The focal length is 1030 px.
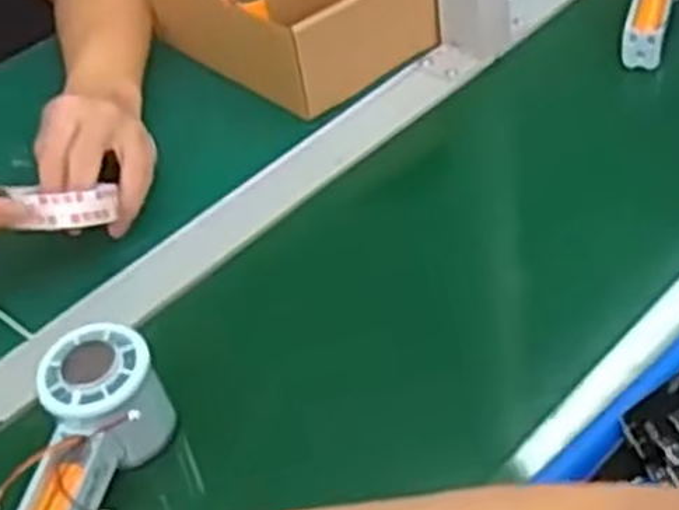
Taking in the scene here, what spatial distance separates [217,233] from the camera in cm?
70.4

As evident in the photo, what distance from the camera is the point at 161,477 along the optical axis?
579 mm

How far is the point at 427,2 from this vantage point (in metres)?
0.781

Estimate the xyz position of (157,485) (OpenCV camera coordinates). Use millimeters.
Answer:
(-102, 131, 580)

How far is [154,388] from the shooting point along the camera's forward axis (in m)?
0.546

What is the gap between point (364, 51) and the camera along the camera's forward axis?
75.5 cm

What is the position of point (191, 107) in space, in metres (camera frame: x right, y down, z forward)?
(-0.117, -0.116, 0.842)

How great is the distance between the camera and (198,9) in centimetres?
78.2

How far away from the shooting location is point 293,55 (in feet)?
2.384

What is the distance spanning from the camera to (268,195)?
71.9 centimetres

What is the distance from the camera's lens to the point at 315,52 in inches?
28.52
